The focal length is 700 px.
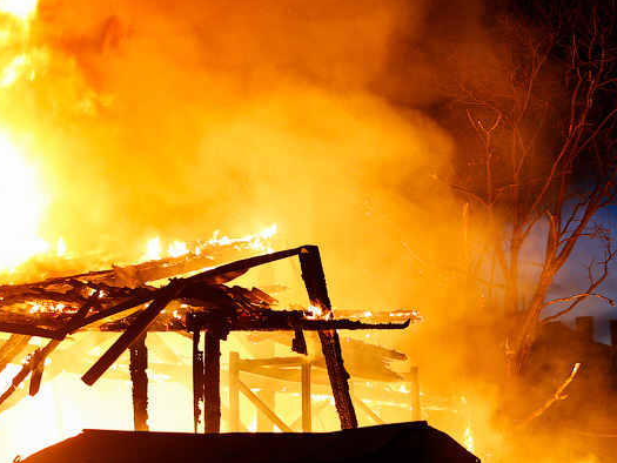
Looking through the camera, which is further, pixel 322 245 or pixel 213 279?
pixel 322 245

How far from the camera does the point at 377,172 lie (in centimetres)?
2223

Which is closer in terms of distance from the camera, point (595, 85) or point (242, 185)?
point (595, 85)

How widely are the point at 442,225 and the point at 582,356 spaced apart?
51.7 ft

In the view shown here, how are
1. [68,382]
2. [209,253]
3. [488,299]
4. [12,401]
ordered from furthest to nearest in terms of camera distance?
[488,299], [68,382], [209,253], [12,401]

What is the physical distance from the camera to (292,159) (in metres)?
21.9

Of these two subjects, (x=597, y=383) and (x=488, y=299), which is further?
(x=597, y=383)

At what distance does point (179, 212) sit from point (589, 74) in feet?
44.5

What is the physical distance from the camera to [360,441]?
542 centimetres

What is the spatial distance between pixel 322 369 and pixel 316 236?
1243 centimetres

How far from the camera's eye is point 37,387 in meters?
5.98

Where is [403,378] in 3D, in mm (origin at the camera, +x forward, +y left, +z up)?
(13150, -1767, -2729)

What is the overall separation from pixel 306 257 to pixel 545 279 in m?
13.3

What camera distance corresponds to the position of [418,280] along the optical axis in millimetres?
22391

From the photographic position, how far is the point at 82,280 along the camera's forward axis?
264 inches

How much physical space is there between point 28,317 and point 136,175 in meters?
15.4

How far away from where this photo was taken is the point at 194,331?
7690 mm

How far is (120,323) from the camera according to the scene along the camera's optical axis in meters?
7.43

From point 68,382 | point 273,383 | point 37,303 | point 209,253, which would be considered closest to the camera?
point 37,303

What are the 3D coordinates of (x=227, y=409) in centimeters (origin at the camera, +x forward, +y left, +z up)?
(1141, 130, -285)

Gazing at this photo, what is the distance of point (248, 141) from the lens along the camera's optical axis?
21.5 metres

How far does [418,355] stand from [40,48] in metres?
13.5

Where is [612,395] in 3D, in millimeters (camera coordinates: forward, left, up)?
(30399, -13044, -7008)
